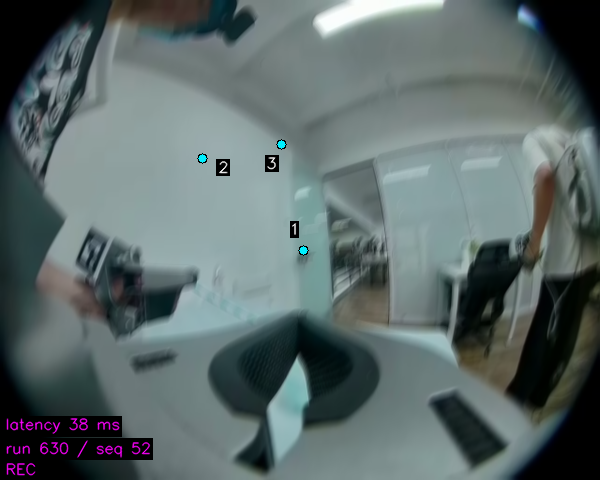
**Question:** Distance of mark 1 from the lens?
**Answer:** Estimated at 167cm.

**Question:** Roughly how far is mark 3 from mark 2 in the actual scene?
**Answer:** I'd say 106cm.

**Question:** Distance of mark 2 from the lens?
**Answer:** I'd estimate 86cm.

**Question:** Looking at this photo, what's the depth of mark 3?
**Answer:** I'd say 158cm.

